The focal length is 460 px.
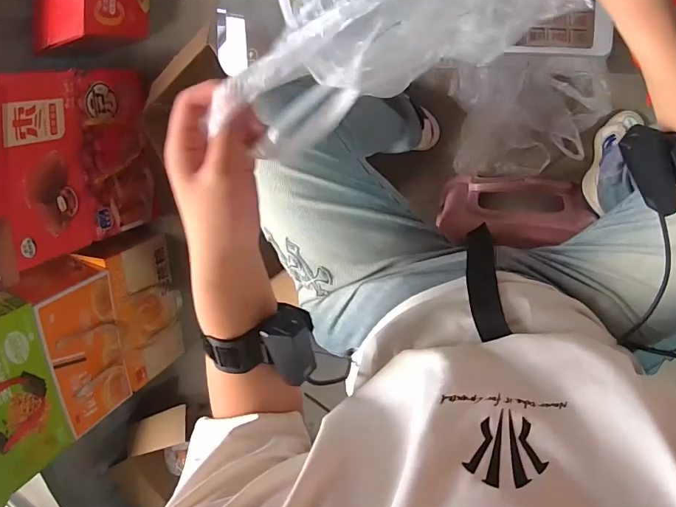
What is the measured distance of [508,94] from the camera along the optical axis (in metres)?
0.708

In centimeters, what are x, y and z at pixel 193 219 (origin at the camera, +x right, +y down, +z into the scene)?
(-10.1, -2.3, 30.6)

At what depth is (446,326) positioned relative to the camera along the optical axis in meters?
0.414

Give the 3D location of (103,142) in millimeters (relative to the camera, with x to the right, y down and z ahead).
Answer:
(-587, -267, 999)

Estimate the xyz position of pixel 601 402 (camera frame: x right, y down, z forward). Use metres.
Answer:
(0.171, 0.101, 0.251)

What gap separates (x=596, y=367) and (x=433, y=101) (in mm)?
696

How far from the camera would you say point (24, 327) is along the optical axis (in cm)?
78.6

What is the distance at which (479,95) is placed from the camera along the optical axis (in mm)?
718

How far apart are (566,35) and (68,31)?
1.073 meters

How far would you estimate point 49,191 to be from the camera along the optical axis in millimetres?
863

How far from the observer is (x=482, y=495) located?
20.6cm

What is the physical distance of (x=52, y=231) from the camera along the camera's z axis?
0.872 m

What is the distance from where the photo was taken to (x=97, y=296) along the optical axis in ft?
3.275

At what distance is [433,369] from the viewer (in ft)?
1.112

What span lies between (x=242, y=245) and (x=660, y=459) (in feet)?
1.004

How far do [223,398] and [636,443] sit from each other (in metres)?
0.339
